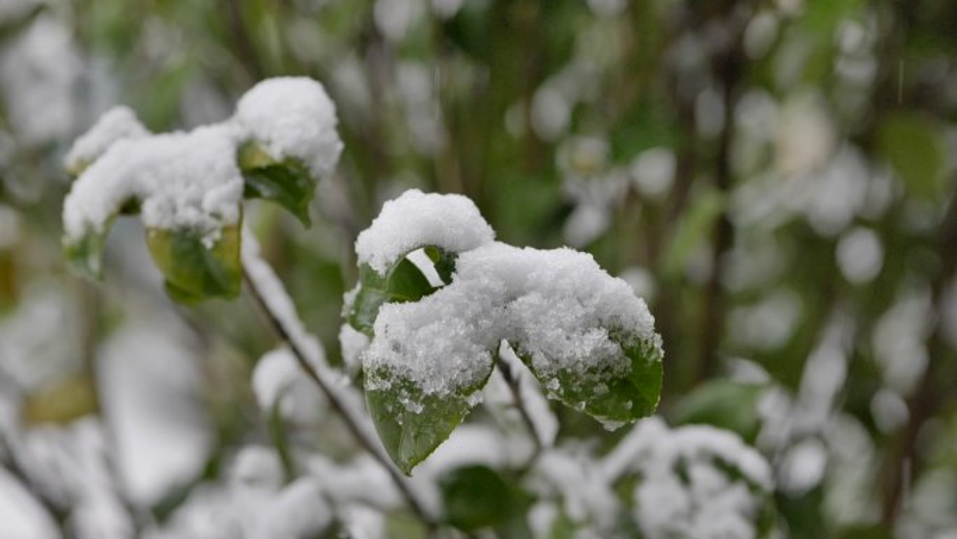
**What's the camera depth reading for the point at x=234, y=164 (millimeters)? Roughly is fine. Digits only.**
416

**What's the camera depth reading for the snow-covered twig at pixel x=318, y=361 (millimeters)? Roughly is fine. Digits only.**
467

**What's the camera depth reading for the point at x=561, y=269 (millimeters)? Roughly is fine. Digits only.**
348

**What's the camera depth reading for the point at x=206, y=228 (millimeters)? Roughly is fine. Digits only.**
405

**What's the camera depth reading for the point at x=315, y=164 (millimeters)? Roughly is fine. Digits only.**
419

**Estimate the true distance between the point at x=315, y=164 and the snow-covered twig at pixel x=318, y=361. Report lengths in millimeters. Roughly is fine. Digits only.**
76

